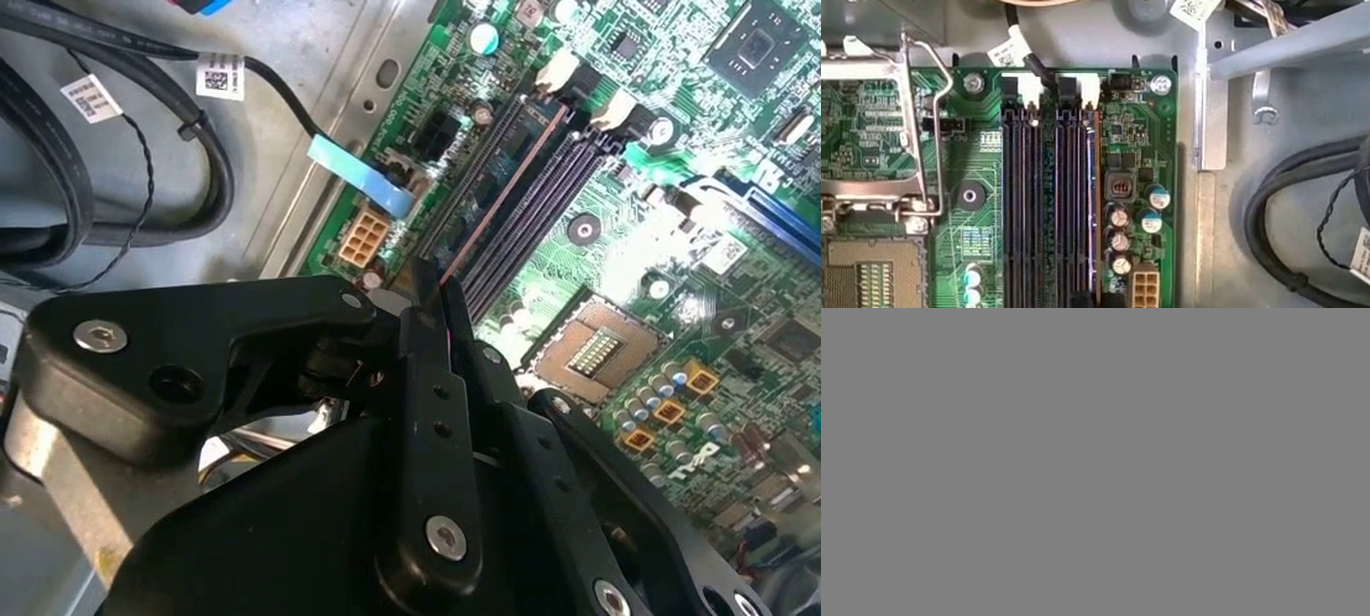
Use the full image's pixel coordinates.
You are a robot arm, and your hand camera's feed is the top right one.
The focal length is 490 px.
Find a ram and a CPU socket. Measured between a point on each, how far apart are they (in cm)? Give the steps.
Ram: pixel (1097, 213), depth ≈ 18.4 cm
CPU socket: pixel (872, 287), depth ≈ 19.2 cm
Difference in the image plane ≈ 9.3 cm
Depth difference = 19.2 − 18.4 = 0.8 cm
Straight-line distance = √(difference in the image plane² + depth difference²) = √(9.3² + 0.8²) = 9.3 cm
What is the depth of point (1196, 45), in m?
0.200
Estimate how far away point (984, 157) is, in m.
0.191
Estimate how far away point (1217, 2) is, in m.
0.165
